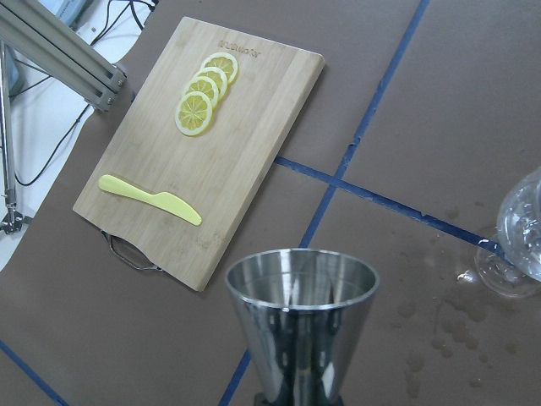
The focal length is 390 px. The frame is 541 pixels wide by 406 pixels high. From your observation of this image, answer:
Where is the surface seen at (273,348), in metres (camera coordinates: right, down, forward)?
(0.001, 0.071, 0.193)

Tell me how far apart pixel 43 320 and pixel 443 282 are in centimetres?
51.5

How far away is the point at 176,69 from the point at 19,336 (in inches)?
17.12

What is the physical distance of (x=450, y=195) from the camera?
16.37 inches

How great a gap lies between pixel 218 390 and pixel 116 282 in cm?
19.7

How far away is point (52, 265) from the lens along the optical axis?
1.843ft

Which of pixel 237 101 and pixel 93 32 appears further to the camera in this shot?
pixel 93 32

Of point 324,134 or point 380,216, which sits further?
point 324,134

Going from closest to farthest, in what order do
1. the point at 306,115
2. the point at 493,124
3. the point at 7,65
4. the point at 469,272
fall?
1. the point at 469,272
2. the point at 493,124
3. the point at 306,115
4. the point at 7,65

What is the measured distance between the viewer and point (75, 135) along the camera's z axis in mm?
766

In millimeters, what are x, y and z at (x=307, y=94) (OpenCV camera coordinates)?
(46, -140, 495)

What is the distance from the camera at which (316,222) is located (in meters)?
0.454

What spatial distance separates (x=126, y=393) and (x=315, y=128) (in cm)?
39.5

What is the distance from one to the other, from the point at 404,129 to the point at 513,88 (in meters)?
0.120

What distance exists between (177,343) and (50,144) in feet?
1.762

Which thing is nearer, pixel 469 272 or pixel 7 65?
pixel 469 272

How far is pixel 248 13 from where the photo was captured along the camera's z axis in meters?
0.571

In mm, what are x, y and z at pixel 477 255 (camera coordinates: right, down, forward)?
(206, 50, 392)

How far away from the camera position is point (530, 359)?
0.355 meters

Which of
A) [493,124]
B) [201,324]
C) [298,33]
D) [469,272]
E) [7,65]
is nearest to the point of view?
[469,272]

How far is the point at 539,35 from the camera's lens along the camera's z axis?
1.412 ft

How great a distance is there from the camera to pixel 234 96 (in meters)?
0.519

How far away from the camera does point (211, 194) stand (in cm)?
49.0
